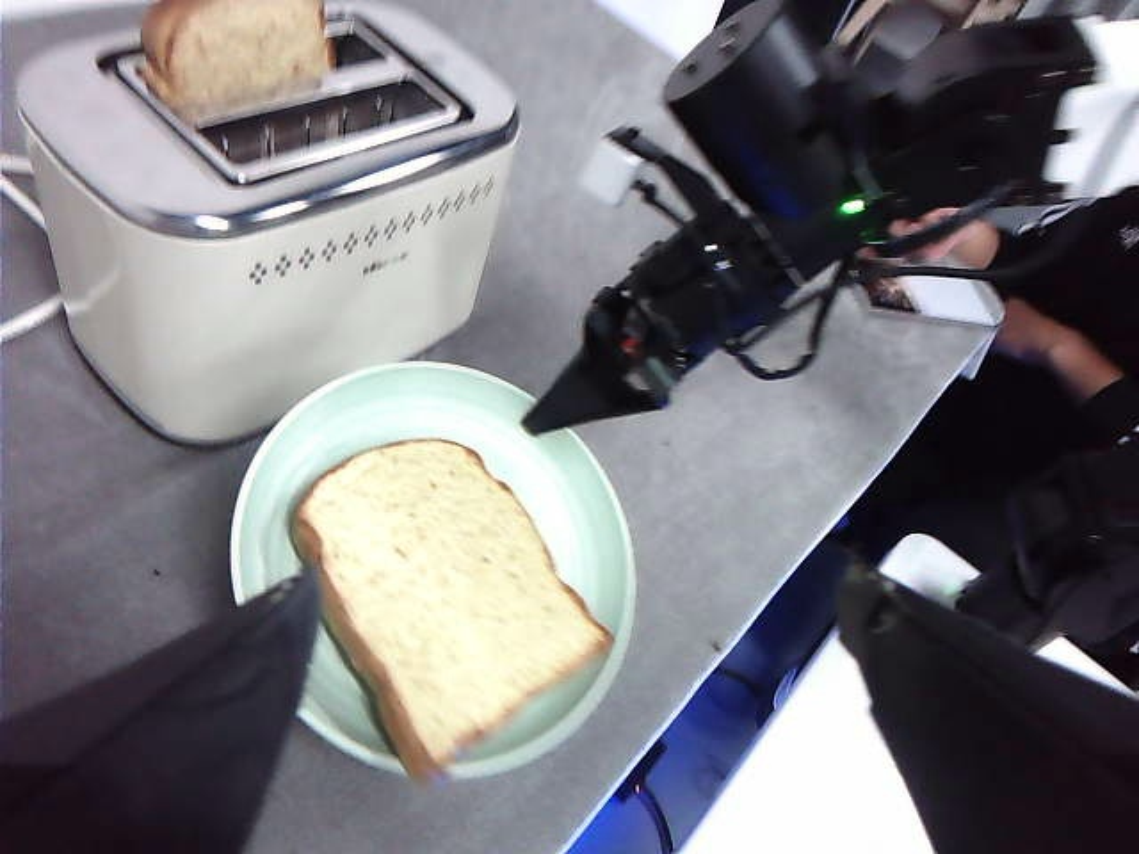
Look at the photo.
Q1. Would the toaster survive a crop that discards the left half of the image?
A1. No

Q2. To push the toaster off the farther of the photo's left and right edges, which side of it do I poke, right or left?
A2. Left

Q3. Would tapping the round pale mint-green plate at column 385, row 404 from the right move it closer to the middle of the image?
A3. No

